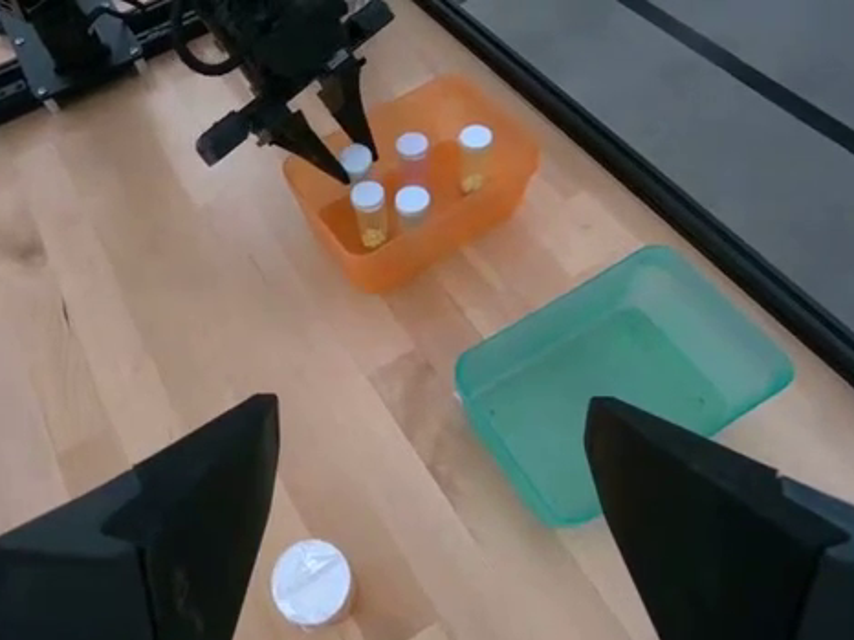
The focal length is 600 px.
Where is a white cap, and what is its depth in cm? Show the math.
Pixel: (312, 569)
Endpoints: (272, 583), (350, 583)
Span in the image = 350 - 272 = 78 px
Real span ~ 4.5 cm
Distance from the camera = focal length * real span / span in the image = 600 * 4.5 / 78 = 34.6 cm
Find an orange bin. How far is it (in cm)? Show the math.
Pixel: (446, 103)
Endpoints: (319, 237), (512, 119)
Span in the image = sqrt((512 - 319)**2 + (237 - 119)**2) = 226 px
Real span ~ 19.6 cm
Distance from the camera = focal length * real span / span in the image = 600 * 19.6 / 226 = 52.0 cm
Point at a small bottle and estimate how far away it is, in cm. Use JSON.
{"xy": [365, 191], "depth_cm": 48.4}
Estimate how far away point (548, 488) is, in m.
0.415
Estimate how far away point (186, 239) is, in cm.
56.0
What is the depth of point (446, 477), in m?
0.427
